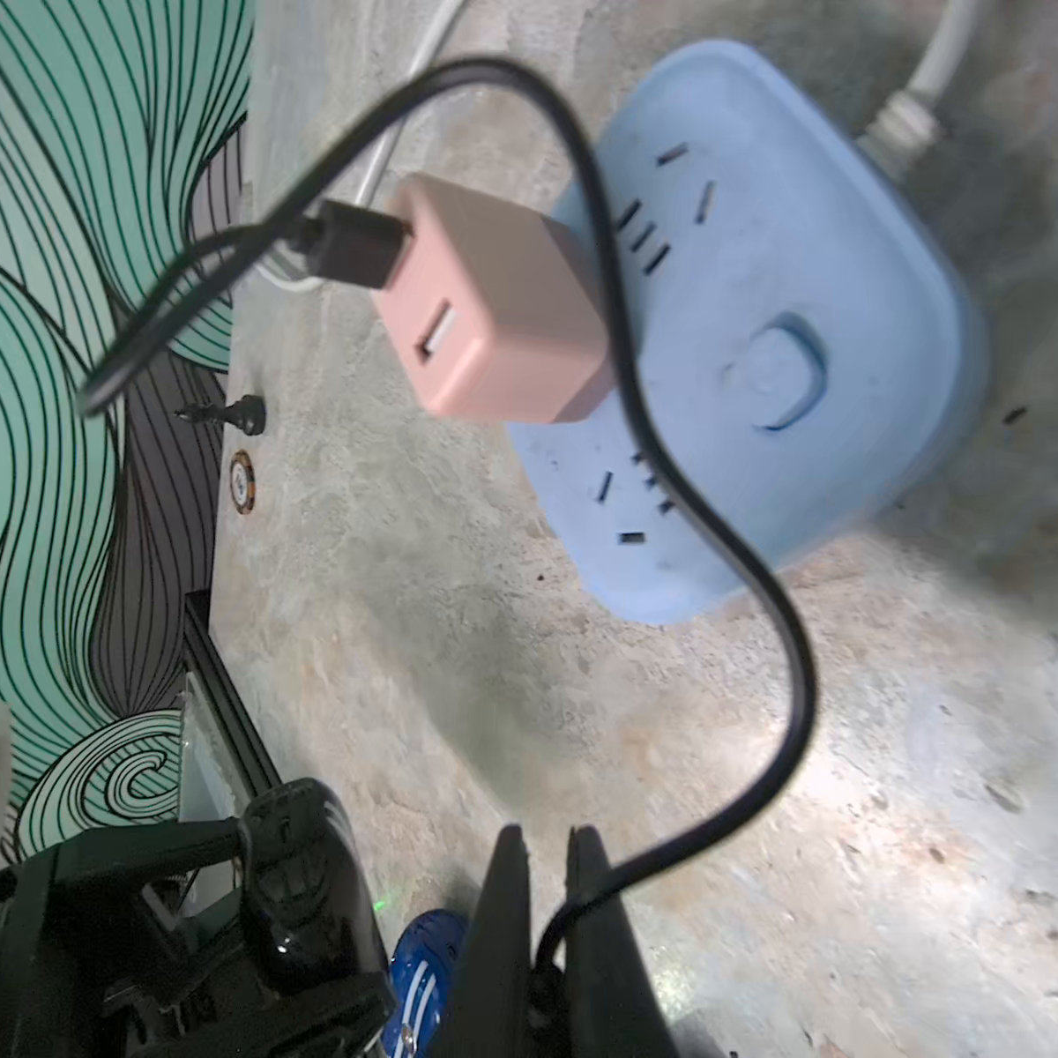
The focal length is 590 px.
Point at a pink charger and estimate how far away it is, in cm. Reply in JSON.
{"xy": [486, 306], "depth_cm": 10.1}
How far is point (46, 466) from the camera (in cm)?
40.4
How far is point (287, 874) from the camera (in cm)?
15.9
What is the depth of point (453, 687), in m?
0.234
